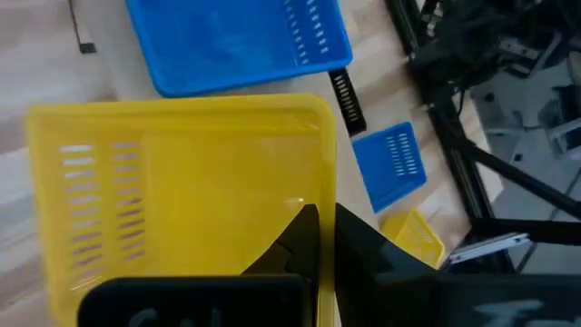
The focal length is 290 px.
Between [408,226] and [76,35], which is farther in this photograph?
[408,226]

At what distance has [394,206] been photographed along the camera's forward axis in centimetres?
55.3

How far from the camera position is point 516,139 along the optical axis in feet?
7.821

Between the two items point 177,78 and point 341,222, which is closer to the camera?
point 341,222

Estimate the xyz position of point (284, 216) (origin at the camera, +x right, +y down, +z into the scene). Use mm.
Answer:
(-4, 26, 154)

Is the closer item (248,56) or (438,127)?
(248,56)

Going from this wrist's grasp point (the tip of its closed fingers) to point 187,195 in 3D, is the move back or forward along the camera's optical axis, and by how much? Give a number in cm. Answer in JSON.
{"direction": "forward", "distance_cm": 5.3}

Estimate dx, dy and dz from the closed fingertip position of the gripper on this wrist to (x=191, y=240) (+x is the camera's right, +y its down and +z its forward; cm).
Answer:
(-6.7, 2.2, 5.5)

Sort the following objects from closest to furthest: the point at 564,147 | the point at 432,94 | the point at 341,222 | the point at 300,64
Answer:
the point at 341,222 < the point at 300,64 < the point at 432,94 < the point at 564,147

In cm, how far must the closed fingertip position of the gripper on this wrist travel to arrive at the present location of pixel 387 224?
45.7

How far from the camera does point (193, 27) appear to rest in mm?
261

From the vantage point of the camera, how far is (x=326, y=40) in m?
0.256

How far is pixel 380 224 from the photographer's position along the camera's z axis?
53.1cm

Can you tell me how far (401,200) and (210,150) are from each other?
19.20 inches

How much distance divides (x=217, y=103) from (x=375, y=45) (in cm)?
54.3

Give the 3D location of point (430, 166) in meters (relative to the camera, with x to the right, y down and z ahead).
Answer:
(0.293, 0.000, 0.624)

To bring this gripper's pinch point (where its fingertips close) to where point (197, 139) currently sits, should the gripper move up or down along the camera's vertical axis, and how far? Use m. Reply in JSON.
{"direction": "up", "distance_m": 0.033}

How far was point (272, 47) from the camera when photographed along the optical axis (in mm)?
289

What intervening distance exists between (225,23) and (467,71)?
47.8cm

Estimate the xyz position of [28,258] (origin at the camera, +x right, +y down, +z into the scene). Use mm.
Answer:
(-257, 89, 283)

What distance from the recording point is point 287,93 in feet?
0.975

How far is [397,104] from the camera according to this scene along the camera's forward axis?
585 mm

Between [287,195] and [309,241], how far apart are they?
0.257 ft

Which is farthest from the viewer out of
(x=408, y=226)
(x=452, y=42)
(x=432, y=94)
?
(x=432, y=94)

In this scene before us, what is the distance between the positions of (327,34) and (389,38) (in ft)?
1.326

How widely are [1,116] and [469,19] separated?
553 millimetres

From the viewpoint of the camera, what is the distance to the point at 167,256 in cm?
16.9
